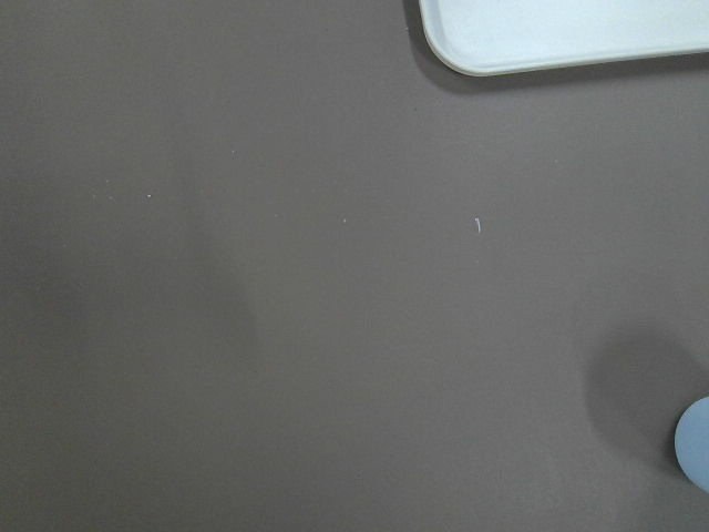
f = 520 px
[request] i need the depth for the spot at pixel (511, 490)
A. 16.8 cm
B. 29.8 cm
[reply] B
[request] How far does the spot at pixel (641, 140) lie from the point of view of this shot?
A. 18.2 cm
B. 5.6 cm
C. 10.1 cm
D. 32.9 cm
[reply] D
[request] Quick one: depth of the spot at pixel (161, 215)?
A. 29.5 cm
B. 17.9 cm
[reply] A
[request] How far away from the viewer does the spot at pixel (29, 130) sit?
A. 29.2 cm
B. 15.6 cm
[reply] A
